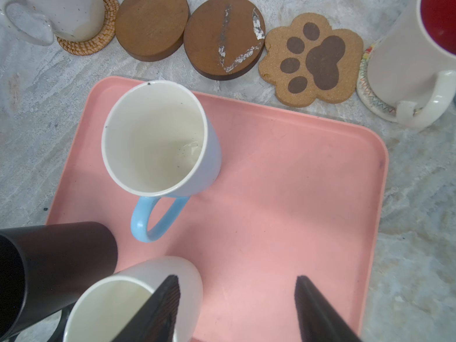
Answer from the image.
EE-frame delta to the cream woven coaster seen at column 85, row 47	23.1 cm to the left / 11.6 cm up / 27.5 cm forward
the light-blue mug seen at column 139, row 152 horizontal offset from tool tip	9.3 cm to the left
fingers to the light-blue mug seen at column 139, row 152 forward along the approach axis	10.9 cm
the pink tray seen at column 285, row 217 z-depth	22.9 cm
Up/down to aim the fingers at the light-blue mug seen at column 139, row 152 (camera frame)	up
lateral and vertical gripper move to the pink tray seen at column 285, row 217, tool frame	5.3 cm to the right / 5.6 cm down
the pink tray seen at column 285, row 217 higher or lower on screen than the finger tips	higher
